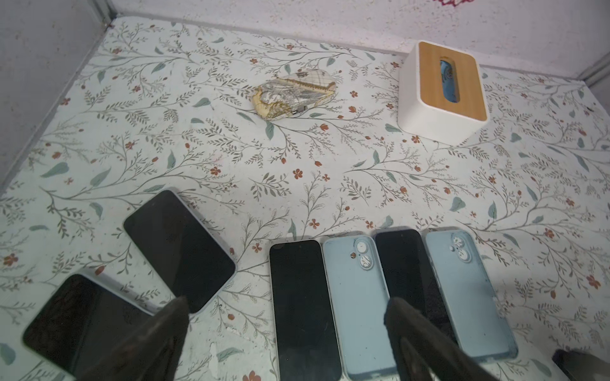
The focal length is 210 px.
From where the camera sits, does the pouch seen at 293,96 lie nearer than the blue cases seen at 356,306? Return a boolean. false
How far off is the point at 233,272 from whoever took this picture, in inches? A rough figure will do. The camera is 10 inches from the point at 233,272.
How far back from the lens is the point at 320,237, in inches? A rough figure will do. Maybe 12 inches.
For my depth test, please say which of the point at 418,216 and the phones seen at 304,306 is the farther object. The point at 418,216 is the more distant one.
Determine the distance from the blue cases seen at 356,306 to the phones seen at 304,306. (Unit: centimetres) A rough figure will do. My estimate is 7 centimetres.
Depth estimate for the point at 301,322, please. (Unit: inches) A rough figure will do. Around 10 inches.
